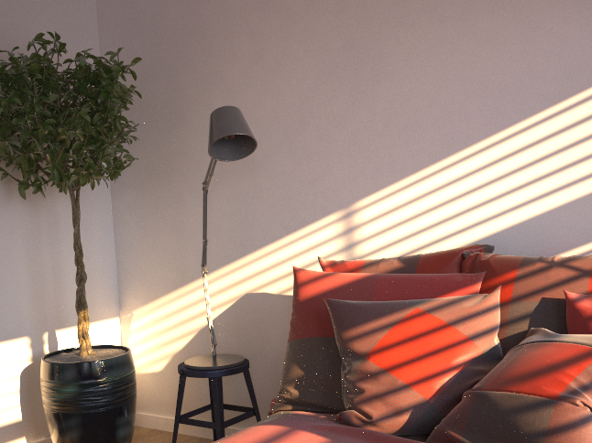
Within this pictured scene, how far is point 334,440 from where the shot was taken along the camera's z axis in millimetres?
2323

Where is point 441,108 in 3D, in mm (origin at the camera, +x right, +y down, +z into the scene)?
(591, -458, 3337)

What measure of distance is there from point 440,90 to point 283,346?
1.41 meters

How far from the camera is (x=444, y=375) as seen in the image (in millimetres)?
2510

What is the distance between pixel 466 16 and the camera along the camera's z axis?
3.25 meters

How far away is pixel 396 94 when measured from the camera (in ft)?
11.3

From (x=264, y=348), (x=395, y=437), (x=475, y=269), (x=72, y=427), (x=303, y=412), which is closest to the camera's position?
(x=395, y=437)

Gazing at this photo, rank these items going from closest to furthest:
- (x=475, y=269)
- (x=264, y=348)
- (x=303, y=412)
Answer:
(x=303, y=412)
(x=475, y=269)
(x=264, y=348)

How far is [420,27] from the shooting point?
11.1ft

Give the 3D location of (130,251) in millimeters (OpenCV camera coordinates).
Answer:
(-897, 164, 4419)

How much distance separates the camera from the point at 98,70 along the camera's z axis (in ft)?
13.0

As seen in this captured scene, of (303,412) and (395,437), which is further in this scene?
(303,412)

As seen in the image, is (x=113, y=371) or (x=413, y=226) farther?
(x=113, y=371)

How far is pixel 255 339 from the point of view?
3965mm

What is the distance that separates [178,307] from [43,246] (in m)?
0.74

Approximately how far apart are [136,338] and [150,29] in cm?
163

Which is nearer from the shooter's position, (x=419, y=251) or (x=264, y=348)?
(x=419, y=251)

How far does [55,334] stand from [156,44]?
1.56 meters

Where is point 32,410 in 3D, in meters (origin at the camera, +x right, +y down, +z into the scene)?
(-1.31, 0.94, 4.01)

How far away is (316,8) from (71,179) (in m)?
1.31

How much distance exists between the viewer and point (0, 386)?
3864mm

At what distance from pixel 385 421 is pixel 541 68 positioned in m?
1.50

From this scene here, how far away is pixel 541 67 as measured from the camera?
3.10 metres
